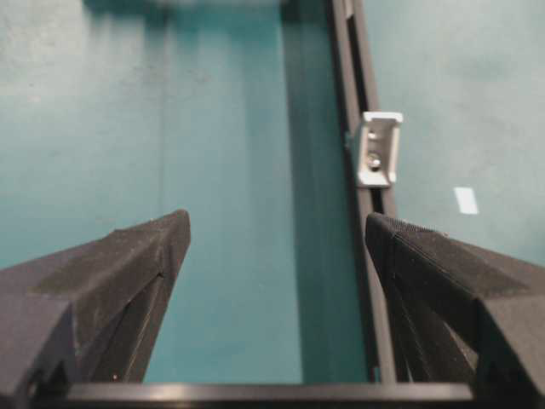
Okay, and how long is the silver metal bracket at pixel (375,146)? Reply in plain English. Around 3.8 cm long.
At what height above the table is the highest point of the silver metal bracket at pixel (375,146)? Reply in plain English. Its top is 6.3 cm up.
